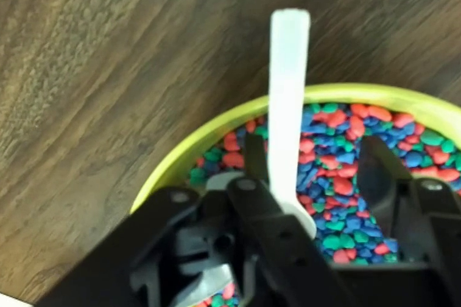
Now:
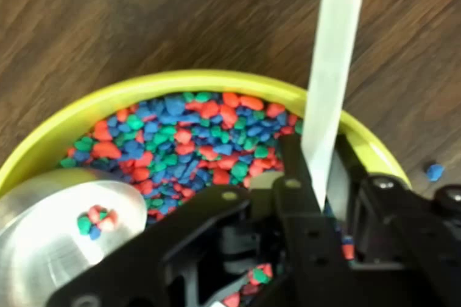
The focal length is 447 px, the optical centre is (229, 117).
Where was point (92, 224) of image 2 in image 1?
hidden
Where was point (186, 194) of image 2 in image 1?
[304, 201]
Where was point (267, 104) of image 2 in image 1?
[394, 114]
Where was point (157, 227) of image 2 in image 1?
on the gripper
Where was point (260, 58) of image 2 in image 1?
[375, 64]
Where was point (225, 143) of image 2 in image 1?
[348, 152]
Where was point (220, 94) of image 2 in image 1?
[348, 105]
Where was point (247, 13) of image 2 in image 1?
[363, 20]
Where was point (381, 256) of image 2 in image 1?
on the gripper
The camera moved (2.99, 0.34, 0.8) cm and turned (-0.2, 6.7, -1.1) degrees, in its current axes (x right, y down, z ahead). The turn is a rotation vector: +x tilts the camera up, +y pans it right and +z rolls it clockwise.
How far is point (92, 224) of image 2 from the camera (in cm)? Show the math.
In image 1: hidden, so can't triangulate
Estimated depth ≈ 19.6 cm
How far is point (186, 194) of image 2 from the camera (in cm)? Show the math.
In image 1: (304, 201)
Lens distortion: small
With the camera's turn undone = (304, 201) rotated by (0.2, -6.7, 1.1) degrees = (249, 199)
Shift in x = 249 - 186 = 63 px
Pixels from centre = 249 - 229 = 20 px
Depth = (focal length * move right - pixels from centre * move ahead) / shift = (447 * 2.99 - 20 * 0.8) / 63 = (1336.53 - 16) / 63 = 1320.53 / 63 = 21.0 cm
